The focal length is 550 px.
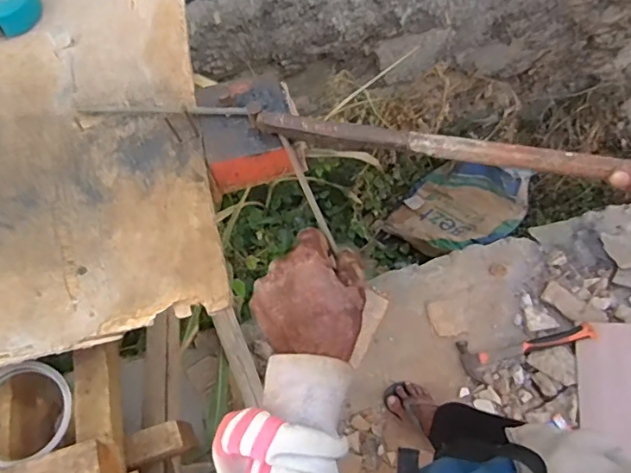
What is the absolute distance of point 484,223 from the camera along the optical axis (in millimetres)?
1998

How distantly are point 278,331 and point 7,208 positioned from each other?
0.319 m

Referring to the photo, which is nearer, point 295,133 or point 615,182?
point 615,182

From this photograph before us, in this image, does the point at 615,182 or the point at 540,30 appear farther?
the point at 540,30

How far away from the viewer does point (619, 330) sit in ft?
4.536

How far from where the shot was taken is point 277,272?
1.471 feet

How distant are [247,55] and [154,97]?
1.050 m

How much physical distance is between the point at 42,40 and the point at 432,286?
115.3 cm

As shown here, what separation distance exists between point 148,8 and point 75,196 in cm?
25.4

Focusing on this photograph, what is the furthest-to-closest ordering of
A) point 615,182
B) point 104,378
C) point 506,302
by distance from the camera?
point 506,302 → point 104,378 → point 615,182

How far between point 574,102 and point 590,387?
4.010 feet

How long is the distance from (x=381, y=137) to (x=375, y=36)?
1289mm

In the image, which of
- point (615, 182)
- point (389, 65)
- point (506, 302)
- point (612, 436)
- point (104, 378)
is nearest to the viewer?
point (615, 182)

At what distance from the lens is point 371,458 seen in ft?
4.451

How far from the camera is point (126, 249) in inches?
20.79

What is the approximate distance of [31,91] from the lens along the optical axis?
2.013ft

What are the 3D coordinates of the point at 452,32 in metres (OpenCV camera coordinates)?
(0.423, -0.629, 1.743)

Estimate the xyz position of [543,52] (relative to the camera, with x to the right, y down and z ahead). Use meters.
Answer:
(0.780, -0.630, 1.938)

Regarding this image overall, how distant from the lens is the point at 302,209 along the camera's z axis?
2.128 m

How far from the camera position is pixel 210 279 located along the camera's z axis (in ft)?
1.675

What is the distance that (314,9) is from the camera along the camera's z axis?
156.3cm

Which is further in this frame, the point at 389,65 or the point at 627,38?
the point at 627,38

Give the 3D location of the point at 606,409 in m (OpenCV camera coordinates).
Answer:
(0.703, 0.420, 1.338)
